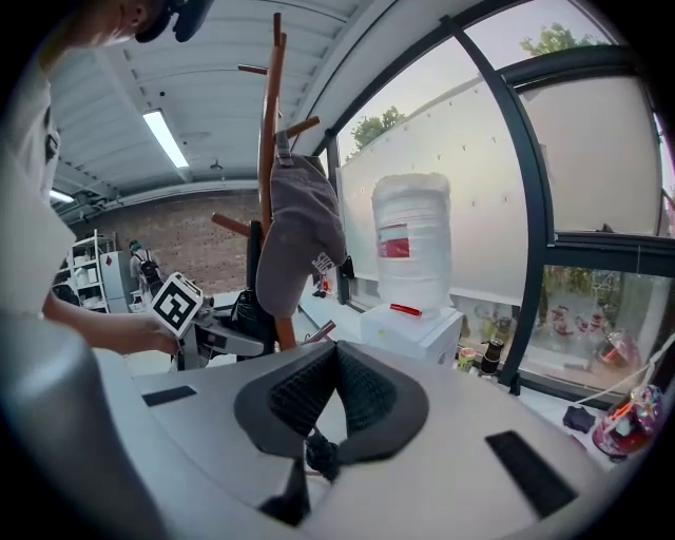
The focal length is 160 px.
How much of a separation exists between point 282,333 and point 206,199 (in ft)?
12.729

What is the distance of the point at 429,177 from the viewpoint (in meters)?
0.401

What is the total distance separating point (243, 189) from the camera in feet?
9.732

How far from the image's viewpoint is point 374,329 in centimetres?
54.2

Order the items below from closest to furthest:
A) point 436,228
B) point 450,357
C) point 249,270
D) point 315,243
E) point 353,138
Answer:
point 315,243 < point 249,270 < point 436,228 < point 450,357 < point 353,138

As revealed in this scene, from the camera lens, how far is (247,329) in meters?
0.237

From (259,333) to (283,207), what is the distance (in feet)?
0.665

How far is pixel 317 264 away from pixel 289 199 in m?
0.097

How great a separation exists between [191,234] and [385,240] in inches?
151.72

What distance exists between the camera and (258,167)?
0.224 meters

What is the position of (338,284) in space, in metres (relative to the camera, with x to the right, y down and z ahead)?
(-0.013, 0.235, 1.955)

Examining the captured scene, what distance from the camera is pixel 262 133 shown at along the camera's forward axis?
21.2 centimetres

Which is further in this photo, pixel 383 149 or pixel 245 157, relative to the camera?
pixel 245 157

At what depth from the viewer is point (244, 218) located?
3057 mm

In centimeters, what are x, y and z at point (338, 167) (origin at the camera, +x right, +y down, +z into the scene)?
(-1.2, -118.1, 174.2)

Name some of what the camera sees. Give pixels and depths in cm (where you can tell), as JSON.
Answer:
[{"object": "white water dispenser", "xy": [412, 253]}, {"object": "stand", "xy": [267, 158], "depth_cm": 21.5}, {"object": "grey cap", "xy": [297, 248], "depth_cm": 20.3}]

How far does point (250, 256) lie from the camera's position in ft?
0.781

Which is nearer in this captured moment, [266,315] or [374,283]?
[266,315]
